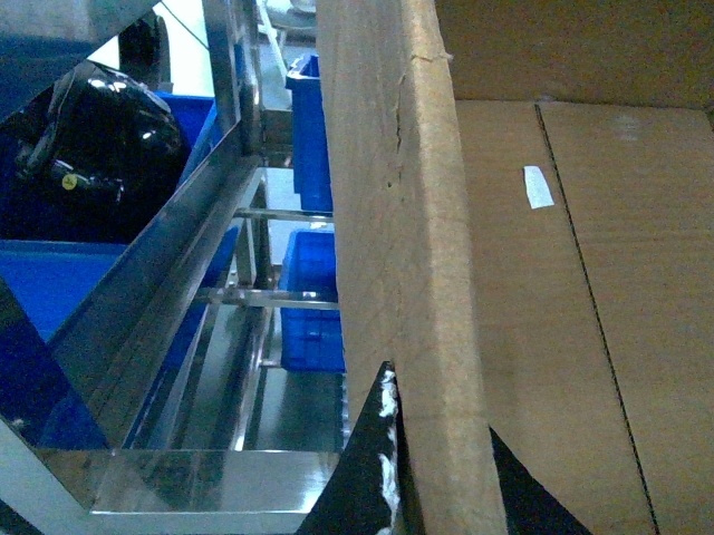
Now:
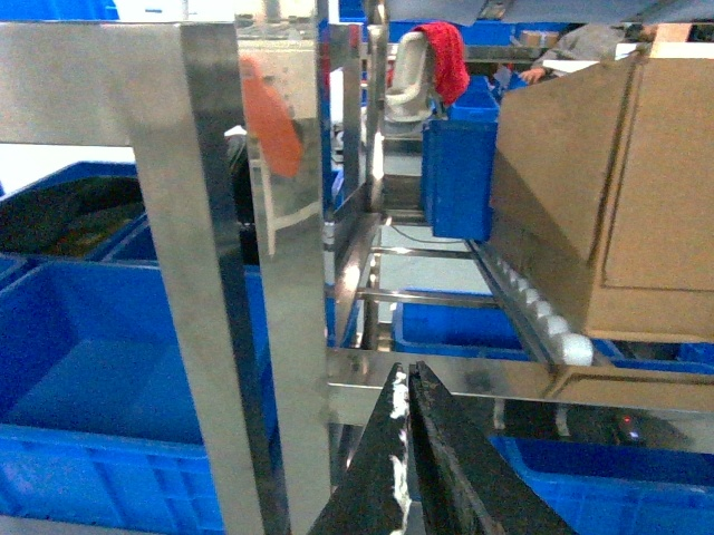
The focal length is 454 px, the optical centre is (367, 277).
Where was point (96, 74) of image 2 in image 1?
out of view
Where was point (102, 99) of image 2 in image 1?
out of view
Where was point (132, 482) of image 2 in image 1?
out of view
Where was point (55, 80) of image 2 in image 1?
out of view
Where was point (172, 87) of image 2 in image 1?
out of view
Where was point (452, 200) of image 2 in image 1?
[316, 171]
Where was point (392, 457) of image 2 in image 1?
on the gripper
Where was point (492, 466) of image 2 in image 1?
on the gripper
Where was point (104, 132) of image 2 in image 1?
out of view
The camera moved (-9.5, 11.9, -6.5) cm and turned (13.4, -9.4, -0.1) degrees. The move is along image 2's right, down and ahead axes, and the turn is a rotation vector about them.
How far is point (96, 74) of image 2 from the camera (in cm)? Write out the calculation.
In image 1: out of view, so can't triangulate
Depth ≈ 21.4 cm
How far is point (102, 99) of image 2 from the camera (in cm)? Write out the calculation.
In image 1: out of view, so can't triangulate
Depth ≈ 22.0 cm
